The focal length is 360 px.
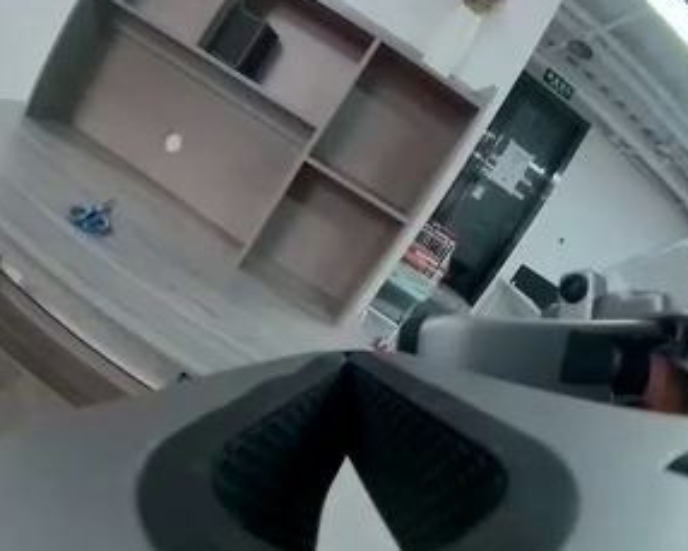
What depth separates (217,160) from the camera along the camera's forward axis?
70.6 cm

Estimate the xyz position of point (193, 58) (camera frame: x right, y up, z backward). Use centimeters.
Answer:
(-30.9, 42.1, -60.3)

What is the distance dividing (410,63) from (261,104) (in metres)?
0.302

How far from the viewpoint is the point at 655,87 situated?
1820mm

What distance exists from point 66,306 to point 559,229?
3.613 meters

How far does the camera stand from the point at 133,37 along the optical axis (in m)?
0.592

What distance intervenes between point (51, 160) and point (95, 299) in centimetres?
34.7

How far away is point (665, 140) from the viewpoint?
2.449 meters

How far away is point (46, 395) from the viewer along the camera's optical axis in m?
0.595

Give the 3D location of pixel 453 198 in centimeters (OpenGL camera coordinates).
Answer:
(97.3, 65.5, -306.2)

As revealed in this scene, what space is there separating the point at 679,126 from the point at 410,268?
95.88 inches

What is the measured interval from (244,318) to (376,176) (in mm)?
380

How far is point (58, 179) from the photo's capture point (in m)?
0.494

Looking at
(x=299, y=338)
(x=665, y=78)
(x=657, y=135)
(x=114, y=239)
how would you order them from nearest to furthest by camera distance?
1. (x=114, y=239)
2. (x=299, y=338)
3. (x=665, y=78)
4. (x=657, y=135)

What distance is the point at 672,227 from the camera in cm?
311.7

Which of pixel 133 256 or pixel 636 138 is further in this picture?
pixel 636 138

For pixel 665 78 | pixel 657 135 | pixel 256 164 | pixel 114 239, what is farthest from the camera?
pixel 657 135

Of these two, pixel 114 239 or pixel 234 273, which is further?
pixel 234 273

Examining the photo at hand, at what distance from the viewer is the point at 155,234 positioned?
57.3 cm

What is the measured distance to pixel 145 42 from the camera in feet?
1.947

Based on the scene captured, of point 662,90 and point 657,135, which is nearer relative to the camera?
point 662,90

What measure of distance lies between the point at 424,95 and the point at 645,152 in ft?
11.108

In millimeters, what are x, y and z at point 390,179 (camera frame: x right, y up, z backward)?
(97, 194, -715)
